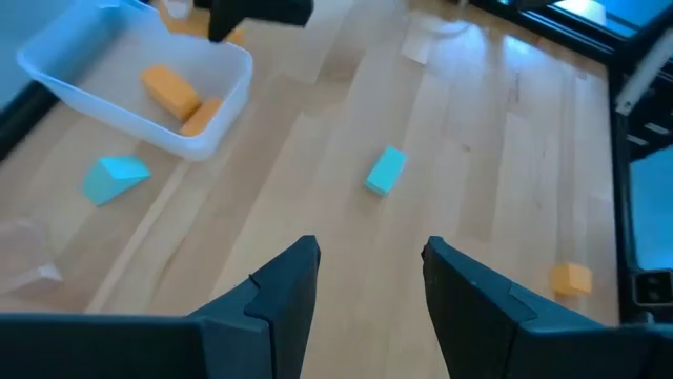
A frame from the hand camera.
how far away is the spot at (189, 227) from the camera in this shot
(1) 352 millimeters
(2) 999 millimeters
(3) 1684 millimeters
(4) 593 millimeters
1
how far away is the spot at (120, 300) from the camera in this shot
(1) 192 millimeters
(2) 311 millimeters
2
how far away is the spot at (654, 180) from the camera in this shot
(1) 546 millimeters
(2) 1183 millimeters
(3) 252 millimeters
1
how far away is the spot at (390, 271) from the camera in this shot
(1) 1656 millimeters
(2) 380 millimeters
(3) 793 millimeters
2
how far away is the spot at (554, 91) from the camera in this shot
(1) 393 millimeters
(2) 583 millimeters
2
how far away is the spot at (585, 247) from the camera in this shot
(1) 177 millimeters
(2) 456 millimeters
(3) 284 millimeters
2
